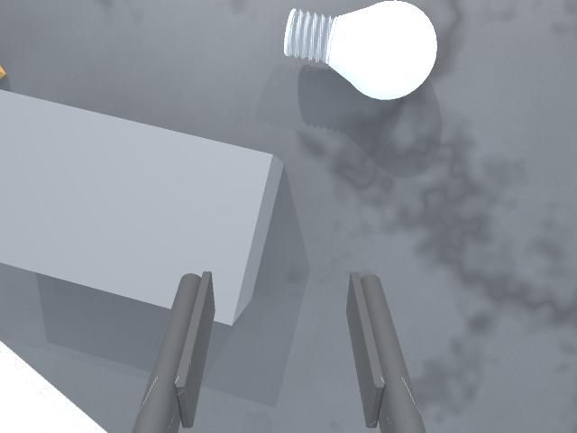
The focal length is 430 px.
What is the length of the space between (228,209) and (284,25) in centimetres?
7.0

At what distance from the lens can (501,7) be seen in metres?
0.138

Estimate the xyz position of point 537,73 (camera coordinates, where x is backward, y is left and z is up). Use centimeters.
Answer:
(-13.8, -8.0, 4.6)

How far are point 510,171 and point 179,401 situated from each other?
0.403 feet

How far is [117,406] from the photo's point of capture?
156 millimetres

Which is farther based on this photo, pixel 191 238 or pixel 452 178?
pixel 452 178

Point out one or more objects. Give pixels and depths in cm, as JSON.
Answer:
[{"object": "bulb", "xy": [369, 46], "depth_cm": 11.7}, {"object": "block", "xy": [131, 204], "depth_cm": 12.1}]

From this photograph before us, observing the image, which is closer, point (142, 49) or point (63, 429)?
point (142, 49)

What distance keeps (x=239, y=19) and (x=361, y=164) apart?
2.54 inches

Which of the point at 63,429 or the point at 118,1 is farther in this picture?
the point at 63,429

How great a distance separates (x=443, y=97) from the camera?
5.55 inches

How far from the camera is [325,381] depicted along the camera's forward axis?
0.488 ft

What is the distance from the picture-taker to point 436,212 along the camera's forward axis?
0.469 ft

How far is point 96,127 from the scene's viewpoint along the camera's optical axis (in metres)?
0.121

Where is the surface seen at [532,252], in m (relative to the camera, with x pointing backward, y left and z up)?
(-0.141, -0.080, -0.012)

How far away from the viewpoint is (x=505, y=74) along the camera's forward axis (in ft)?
0.456

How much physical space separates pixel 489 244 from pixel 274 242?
0.072 m

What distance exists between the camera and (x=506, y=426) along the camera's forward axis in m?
0.144
